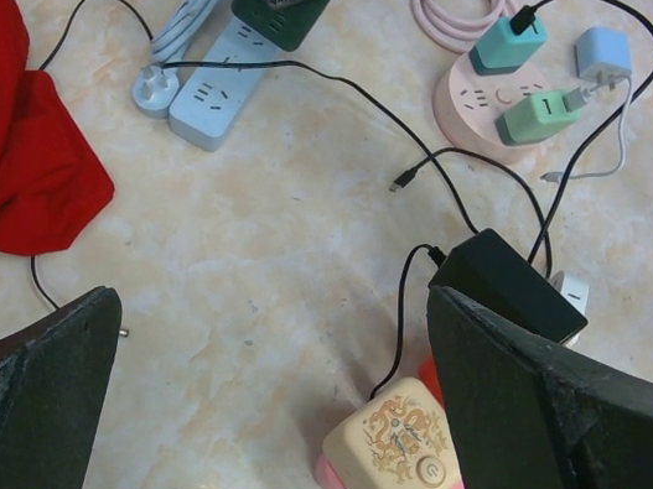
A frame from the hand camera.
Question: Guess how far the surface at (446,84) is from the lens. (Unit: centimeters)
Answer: 46 centimeters

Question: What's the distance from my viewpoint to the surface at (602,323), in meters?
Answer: 0.45 meters

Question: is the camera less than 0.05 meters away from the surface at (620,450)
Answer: No

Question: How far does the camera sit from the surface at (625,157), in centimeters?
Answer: 51 centimeters

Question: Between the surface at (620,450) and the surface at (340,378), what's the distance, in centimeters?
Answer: 31 centimeters

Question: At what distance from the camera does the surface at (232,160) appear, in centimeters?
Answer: 41 centimeters

